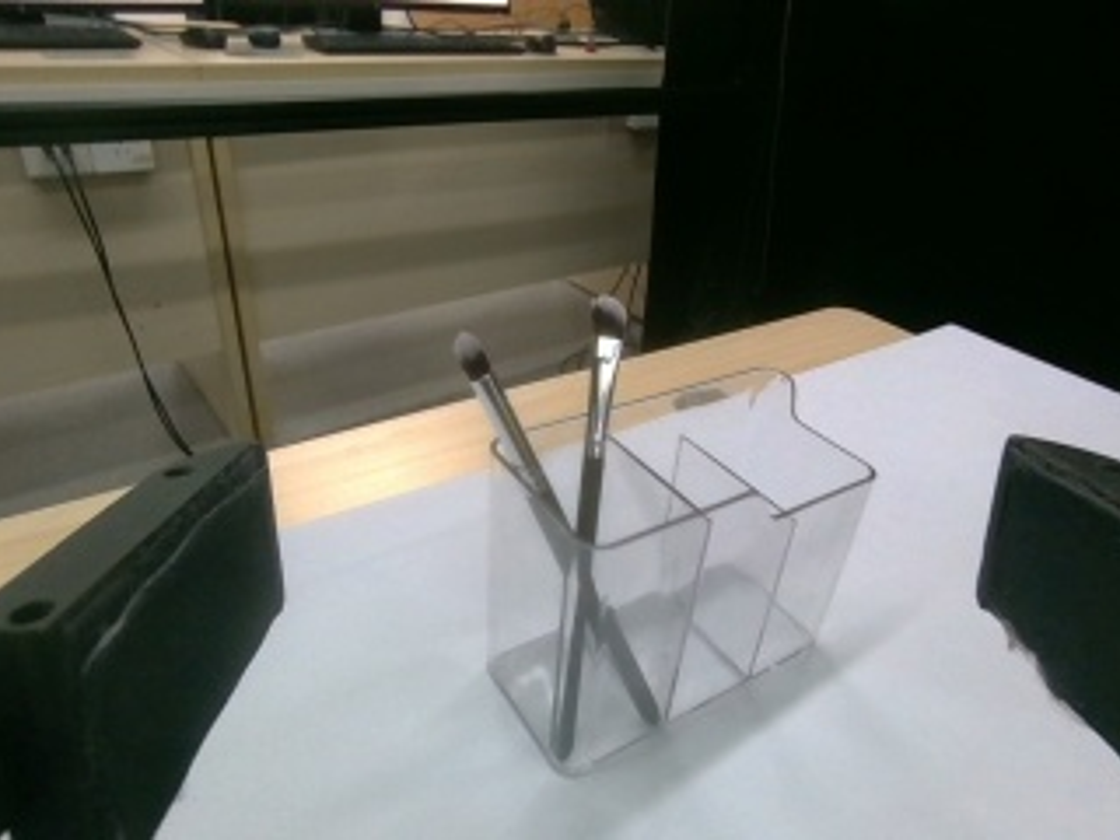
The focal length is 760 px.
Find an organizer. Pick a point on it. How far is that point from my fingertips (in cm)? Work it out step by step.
Where the fingertips would meet: pixel (619, 470), depth ≈ 11.4 cm
Organizer: pixel (649, 614), depth ≈ 22.6 cm
Forward = object depth - fingertip depth = 22.6 - 11.4 = 11.2 cm
Right of the fingertips ≈ 1.9 cm
Down from the fingertips ≈ 5.0 cm
Distance = sqrt(forward^2 + right^2 + down^2) = sqrt(11.2^2 + 1.9^2 + 5.0^2) = 12.4 cm
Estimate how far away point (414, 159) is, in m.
1.474
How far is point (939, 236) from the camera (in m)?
1.152
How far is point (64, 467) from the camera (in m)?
1.436
